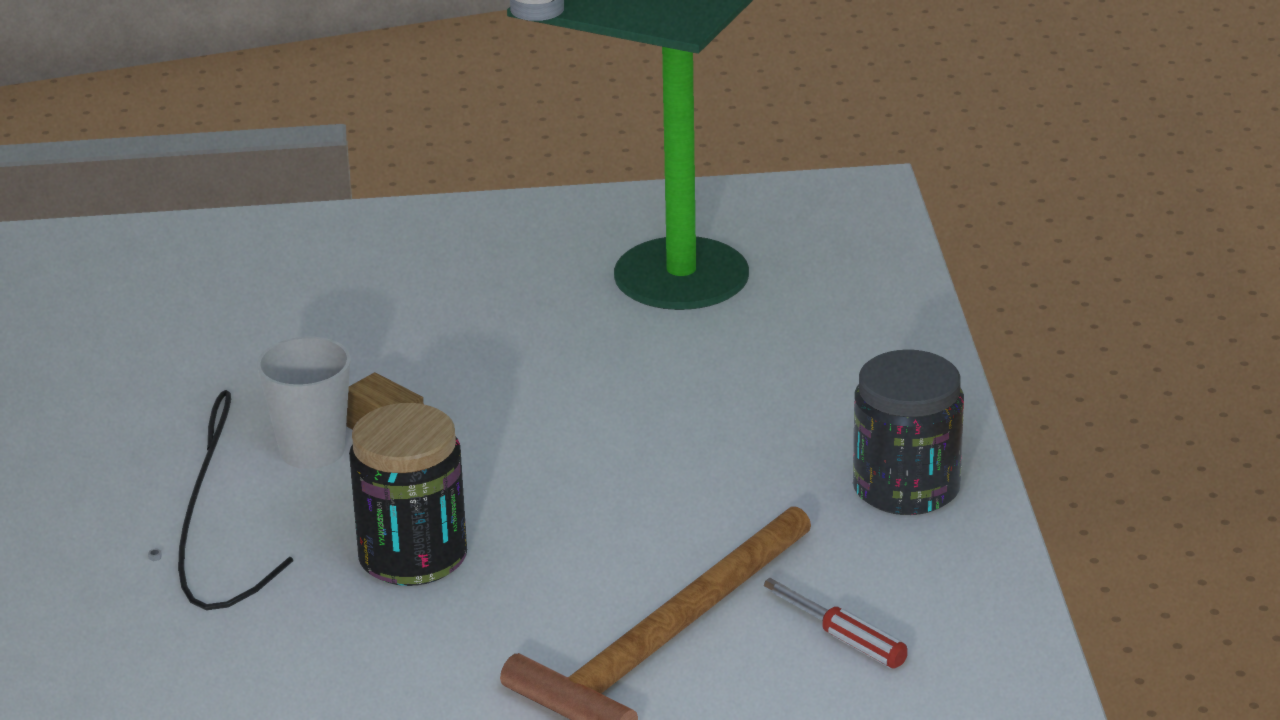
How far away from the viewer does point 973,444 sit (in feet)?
8.22

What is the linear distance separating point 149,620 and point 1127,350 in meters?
1.89

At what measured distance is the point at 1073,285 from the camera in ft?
13.27

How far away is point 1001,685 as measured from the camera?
2235mm

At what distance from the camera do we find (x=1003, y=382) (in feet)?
12.62

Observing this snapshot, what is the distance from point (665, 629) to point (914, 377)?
30.1cm

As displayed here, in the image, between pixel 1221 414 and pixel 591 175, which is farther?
pixel 591 175

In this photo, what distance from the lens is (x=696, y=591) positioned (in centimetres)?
230.0

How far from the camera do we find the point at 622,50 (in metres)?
4.67

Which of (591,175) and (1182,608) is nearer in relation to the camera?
(1182,608)

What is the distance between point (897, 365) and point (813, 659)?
0.27 m

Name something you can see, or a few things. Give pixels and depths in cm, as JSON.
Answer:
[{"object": "screwdriver", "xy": [848, 628], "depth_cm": 226.6}]

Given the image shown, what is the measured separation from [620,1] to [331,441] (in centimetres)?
43.8

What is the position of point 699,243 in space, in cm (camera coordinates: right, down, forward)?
(5.5, -10.8, 278.2)

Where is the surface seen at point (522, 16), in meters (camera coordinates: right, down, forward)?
(-0.097, -0.283, 2.487)

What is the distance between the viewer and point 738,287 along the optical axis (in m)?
2.72

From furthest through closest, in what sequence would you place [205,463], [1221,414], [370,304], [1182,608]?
[1221,414] > [1182,608] > [370,304] > [205,463]

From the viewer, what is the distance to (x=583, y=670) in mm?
2220
